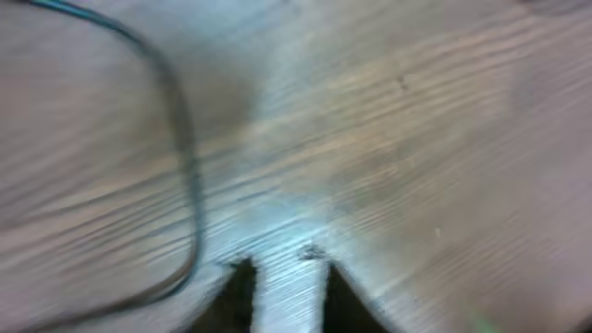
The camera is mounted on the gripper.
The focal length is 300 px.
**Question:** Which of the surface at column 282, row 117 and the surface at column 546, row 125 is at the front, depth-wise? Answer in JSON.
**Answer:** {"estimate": "surface at column 282, row 117"}

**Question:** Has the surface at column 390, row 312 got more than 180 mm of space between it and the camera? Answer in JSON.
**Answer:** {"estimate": true}

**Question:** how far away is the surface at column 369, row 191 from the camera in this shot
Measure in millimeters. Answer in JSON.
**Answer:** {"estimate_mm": 206}

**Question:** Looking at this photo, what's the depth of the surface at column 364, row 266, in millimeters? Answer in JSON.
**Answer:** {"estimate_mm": 225}

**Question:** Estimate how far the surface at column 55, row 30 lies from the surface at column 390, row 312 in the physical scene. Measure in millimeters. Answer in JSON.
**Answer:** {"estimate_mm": 286}

